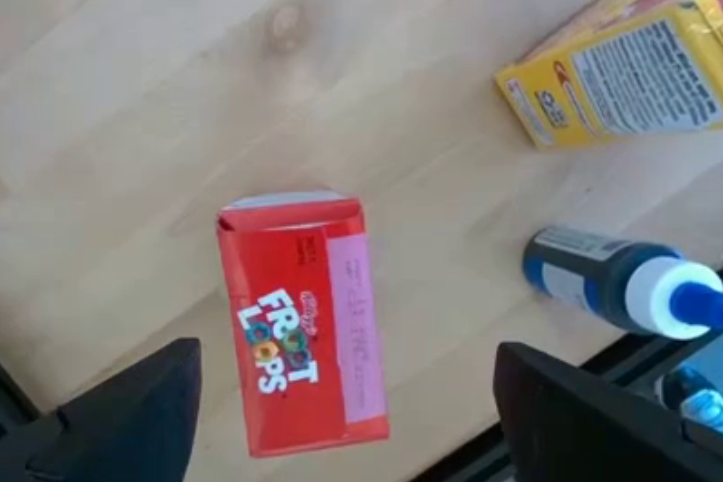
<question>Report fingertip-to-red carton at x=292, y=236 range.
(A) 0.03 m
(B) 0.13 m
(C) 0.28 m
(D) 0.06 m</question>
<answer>D</answer>
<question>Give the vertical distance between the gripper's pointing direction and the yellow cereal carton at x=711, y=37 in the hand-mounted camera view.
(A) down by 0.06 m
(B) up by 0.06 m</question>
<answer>B</answer>
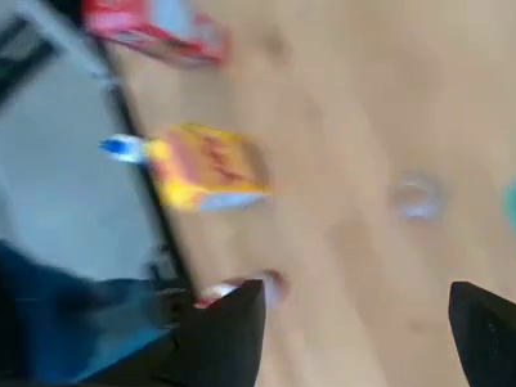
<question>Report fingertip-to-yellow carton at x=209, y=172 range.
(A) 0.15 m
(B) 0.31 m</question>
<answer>B</answer>
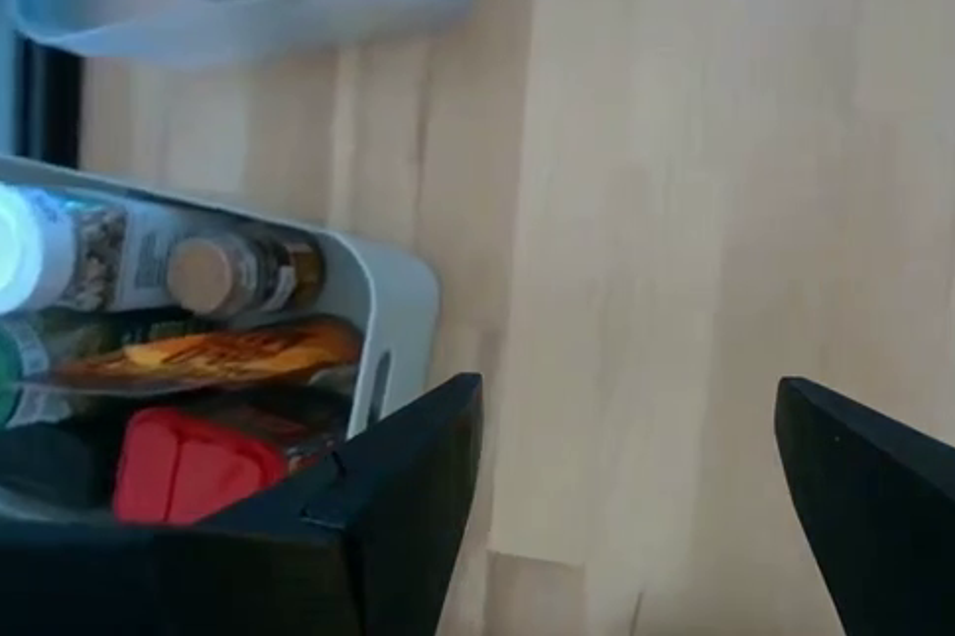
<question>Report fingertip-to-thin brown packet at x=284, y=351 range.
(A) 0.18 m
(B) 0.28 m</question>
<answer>A</answer>
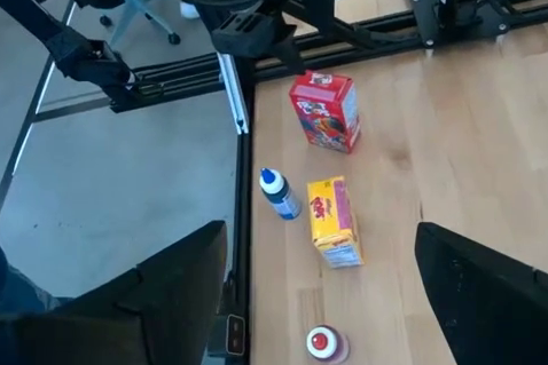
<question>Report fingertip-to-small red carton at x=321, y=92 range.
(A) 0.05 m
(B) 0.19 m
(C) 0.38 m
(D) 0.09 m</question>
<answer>C</answer>
